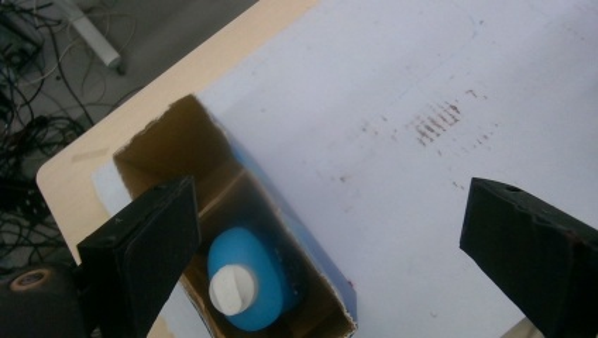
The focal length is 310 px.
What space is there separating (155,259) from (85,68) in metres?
1.775

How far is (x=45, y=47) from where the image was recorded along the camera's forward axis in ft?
4.974

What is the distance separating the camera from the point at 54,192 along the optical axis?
0.482 meters

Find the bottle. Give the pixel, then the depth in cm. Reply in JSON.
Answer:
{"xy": [247, 275], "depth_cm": 21.0}

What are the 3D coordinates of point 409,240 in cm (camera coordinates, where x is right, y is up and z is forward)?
(13.6, -8.8, 37.8)

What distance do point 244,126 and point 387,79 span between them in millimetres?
213

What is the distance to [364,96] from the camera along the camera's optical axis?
42.9cm

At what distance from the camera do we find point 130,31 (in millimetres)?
1483

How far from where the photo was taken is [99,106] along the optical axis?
1.393 m

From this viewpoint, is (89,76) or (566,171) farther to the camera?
(89,76)

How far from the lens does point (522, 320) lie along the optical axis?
34.6 cm

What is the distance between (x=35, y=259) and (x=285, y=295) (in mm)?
1251

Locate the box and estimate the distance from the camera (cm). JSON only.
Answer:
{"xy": [184, 141], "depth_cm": 33.2}

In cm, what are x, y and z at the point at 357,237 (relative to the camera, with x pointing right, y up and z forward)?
(7.3, -8.6, 38.6)

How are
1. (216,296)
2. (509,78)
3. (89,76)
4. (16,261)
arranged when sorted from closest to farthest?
1. (216,296)
2. (509,78)
3. (16,261)
4. (89,76)

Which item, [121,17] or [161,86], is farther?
[121,17]

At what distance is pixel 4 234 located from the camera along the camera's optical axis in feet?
3.622

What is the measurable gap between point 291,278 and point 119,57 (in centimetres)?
153.2

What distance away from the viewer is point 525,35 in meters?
0.424
